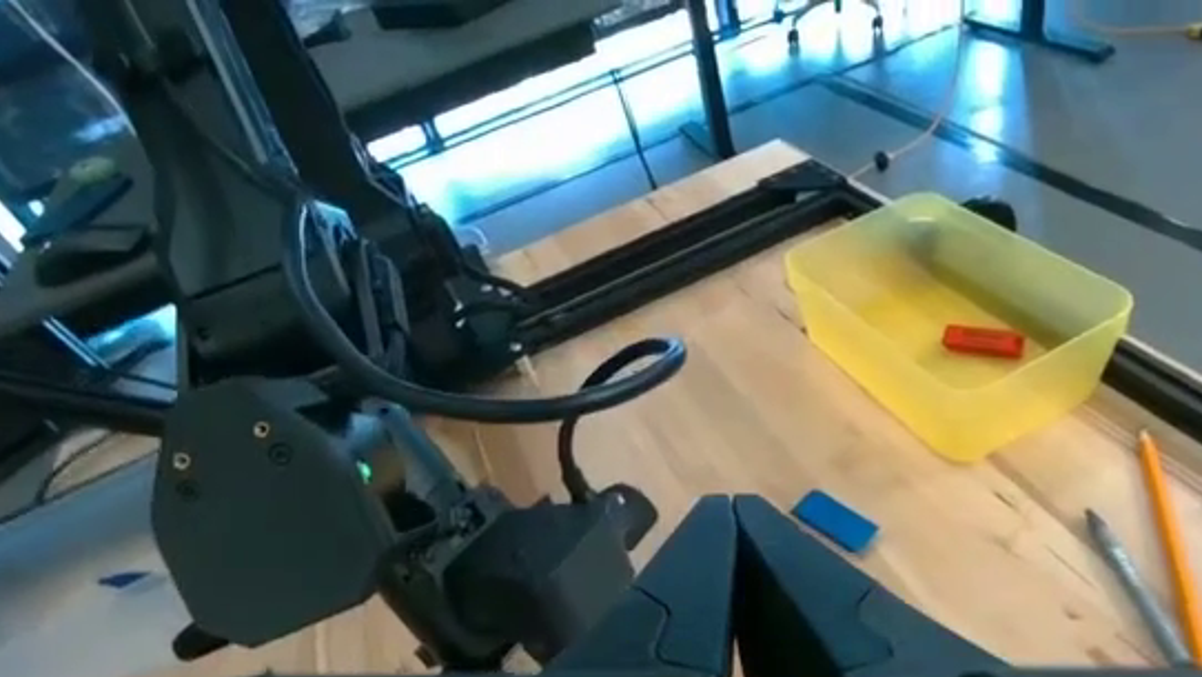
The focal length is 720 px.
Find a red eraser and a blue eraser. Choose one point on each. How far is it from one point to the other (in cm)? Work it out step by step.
Red eraser: pixel (970, 340), depth ~ 48.2 cm
Blue eraser: pixel (821, 511), depth ~ 41.4 cm
Difference in the image plane ~ 15.5 cm
Depth difference = 48.2 - 41.4 = 6.8 cm
Distance = sqrt(difference in the image plane**2 + depth difference**2) = sqrt(15.5**2 + 6.8**2) = 16.9 cm
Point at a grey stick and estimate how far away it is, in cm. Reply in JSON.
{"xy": [1160, 624], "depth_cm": 32.8}
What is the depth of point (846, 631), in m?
0.07
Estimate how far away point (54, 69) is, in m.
2.66
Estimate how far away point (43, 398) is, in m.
0.46
